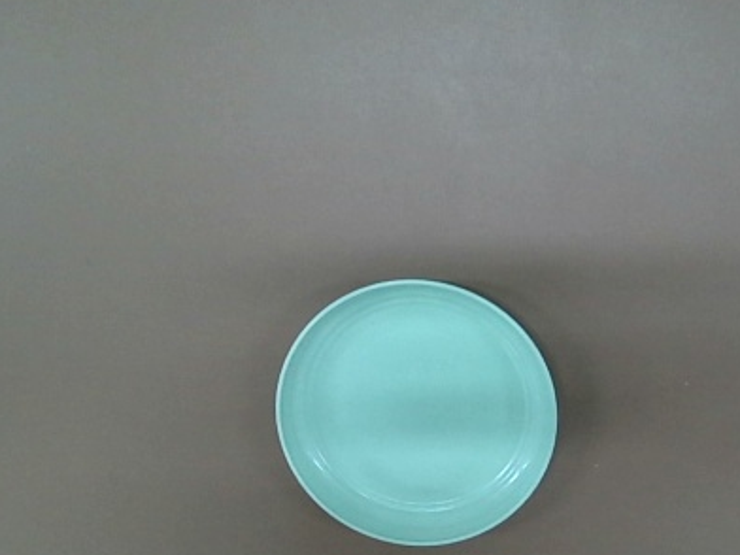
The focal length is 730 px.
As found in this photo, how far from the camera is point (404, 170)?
502 millimetres

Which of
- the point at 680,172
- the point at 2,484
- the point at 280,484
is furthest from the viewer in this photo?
the point at 2,484

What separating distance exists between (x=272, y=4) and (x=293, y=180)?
4.37 inches

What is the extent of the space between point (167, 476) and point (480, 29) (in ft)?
1.299

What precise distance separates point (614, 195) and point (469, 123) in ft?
0.353

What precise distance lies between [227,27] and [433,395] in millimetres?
281

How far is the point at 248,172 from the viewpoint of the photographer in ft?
1.706

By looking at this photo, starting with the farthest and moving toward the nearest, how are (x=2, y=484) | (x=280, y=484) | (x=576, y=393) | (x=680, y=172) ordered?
(x=2, y=484) > (x=280, y=484) > (x=576, y=393) > (x=680, y=172)

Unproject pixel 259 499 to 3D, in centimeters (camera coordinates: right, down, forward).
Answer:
(-8.4, 17.1, 56.1)

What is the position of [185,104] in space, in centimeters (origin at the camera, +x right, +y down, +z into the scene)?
(-12.1, -11.4, 52.0)

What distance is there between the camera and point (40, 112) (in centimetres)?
53.7

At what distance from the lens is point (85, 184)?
54.1 centimetres

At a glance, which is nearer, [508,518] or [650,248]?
[650,248]

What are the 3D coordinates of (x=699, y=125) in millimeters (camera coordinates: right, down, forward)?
(214, -99, 464)

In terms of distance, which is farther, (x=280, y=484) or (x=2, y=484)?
(x=2, y=484)

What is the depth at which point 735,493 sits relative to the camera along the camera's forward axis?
497 mm

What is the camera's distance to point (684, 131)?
1.529 ft

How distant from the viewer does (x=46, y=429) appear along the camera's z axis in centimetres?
58.0

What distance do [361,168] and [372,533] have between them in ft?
0.853

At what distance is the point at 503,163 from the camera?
1.607 feet

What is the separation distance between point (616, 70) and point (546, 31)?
0.051m

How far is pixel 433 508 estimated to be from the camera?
0.527m

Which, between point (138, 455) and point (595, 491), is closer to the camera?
point (595, 491)
